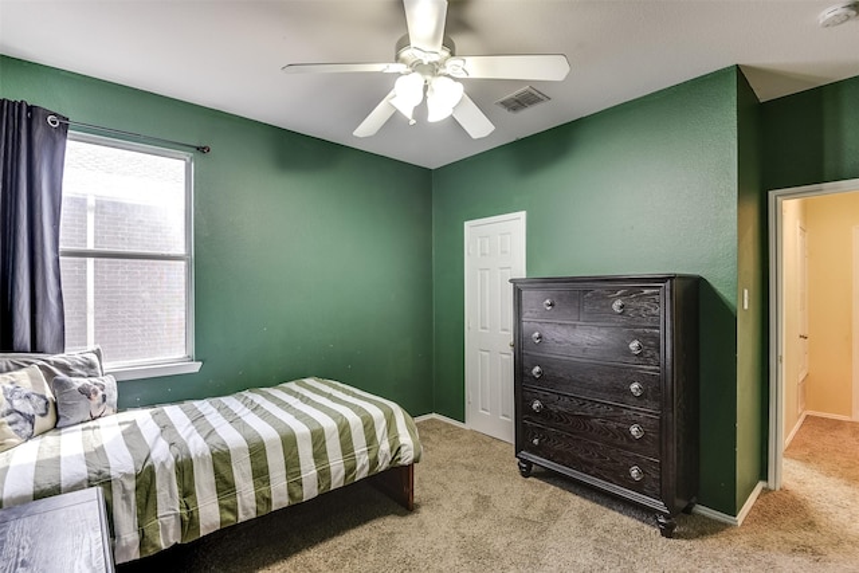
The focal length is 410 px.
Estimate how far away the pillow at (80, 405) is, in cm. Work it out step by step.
Edge pixels: (53, 395), (117, 395)
True span ≈ 33.2 cm
Span in the image = 117 - 53 = 64 px
Depth = focal length · true span / span in the image = 410 · 33.2 / 64 = 212.7 cm
